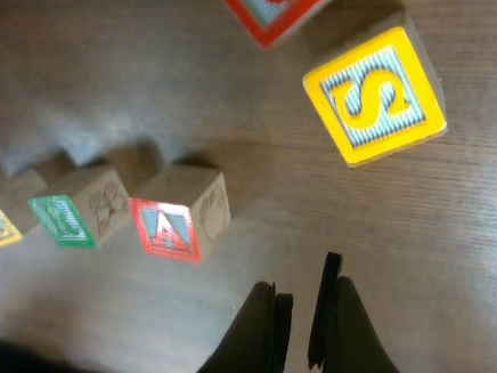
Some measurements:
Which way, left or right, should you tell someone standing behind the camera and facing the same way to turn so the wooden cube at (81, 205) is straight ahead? left
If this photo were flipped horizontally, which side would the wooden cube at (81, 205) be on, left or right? right
